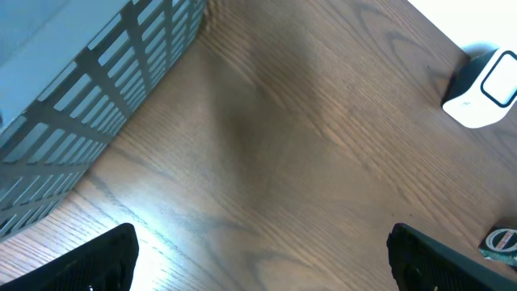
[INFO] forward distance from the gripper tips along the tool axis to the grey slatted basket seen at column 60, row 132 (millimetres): 98
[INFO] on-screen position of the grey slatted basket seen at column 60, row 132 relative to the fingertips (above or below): above
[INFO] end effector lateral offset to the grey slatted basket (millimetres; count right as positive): -141
